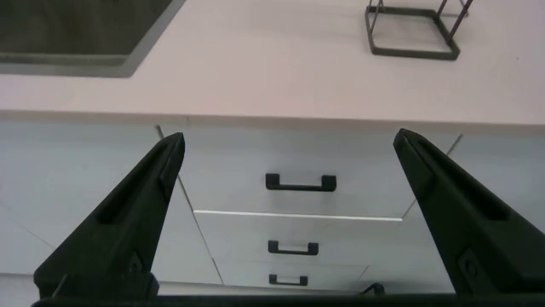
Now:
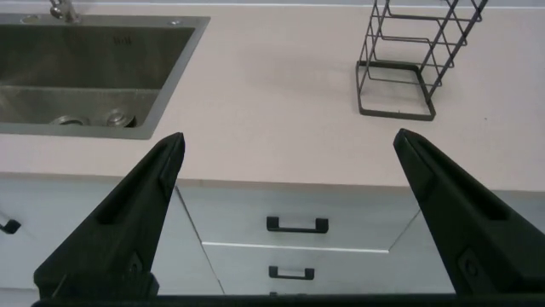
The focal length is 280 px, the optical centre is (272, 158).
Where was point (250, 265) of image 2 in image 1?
[248, 240]
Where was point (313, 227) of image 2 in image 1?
[319, 184]
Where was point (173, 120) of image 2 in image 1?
[158, 62]
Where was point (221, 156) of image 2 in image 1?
[213, 92]
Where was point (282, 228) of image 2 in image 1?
[283, 185]
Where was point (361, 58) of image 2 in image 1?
[371, 4]
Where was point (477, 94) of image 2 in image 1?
[503, 37]
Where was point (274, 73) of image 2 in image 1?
[274, 19]
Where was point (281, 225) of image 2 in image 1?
[282, 183]
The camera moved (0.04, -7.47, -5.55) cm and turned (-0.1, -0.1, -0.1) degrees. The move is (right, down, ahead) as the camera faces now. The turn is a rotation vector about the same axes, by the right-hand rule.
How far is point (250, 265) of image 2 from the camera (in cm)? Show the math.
Match in image 1: (248, 240)
Lens distortion: small
Corrected for the turn = (248, 240) rotated by (0.1, 0.1, 0.1) degrees = (248, 239)
Disparity in y = 239 − 265 = -26 px
Pixels from centre = 239 − 158 = 81 px
Depth = (focal length × move down − pixels from centre × move ahead) / disparity = (280 × (-7.47) − 81 × (-5.55)) / (-26) = (-2091.6 − (-449.55)) / (-26) = -1642.05 / (-26) = 63.2 cm
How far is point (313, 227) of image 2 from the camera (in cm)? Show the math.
Match in image 1: (319, 184)
Lens distortion: small
Corrected for the turn = (319, 184) rotated by (0.1, 0.1, 0.1) degrees = (319, 184)
Disparity in y = 184 − 227 = -43 px
Pixels from centre = 184 − 158 = 26 px
Depth = (focal length × move down − pixels from centre × move ahead) / disparity = (280 × (-7.47) − 26 × (-5.55)) / (-43) = (-2091.6 − (-144.3)) / (-43) = -1947.3 / (-43) = 45.3 cm
